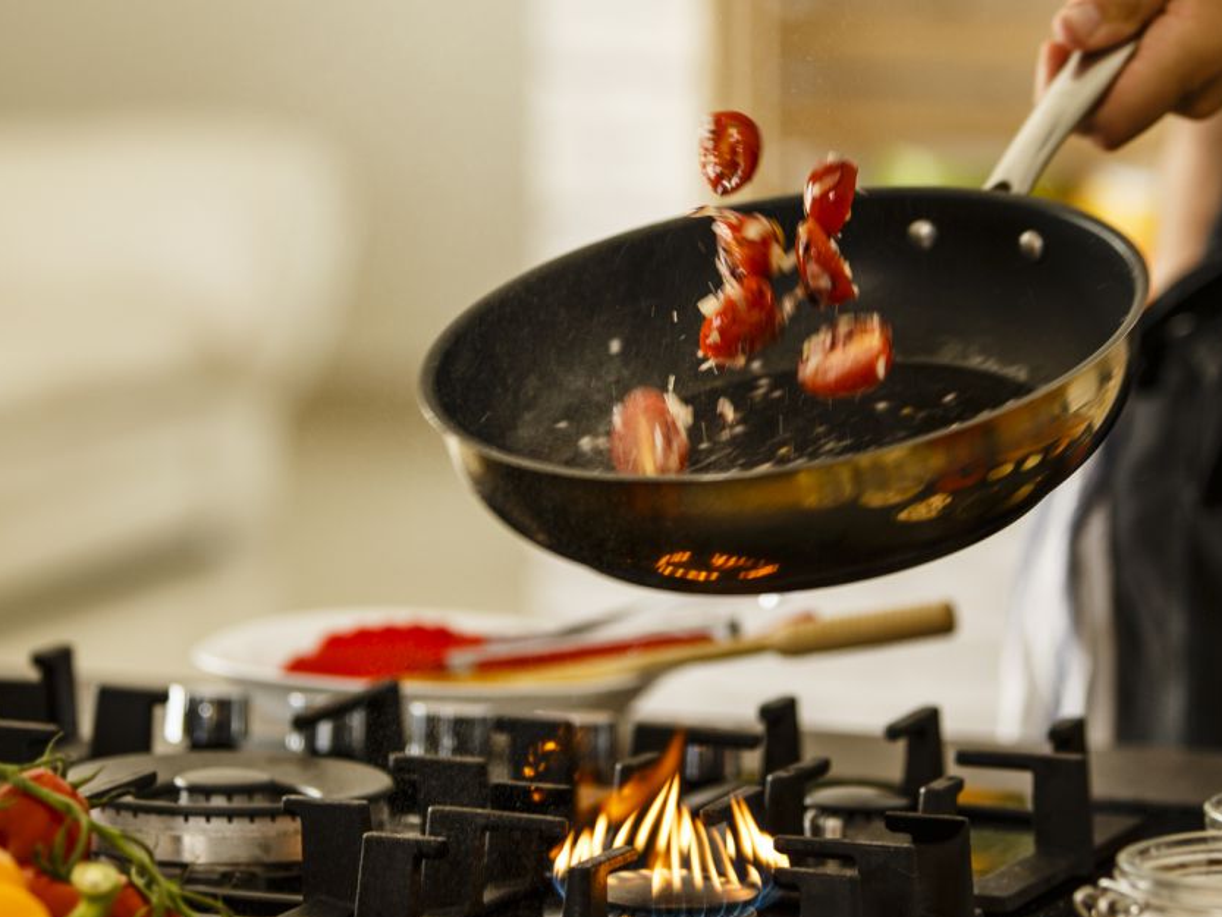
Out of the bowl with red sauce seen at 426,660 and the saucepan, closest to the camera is the saucepan.
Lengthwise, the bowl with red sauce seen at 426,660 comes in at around 0.2 m.
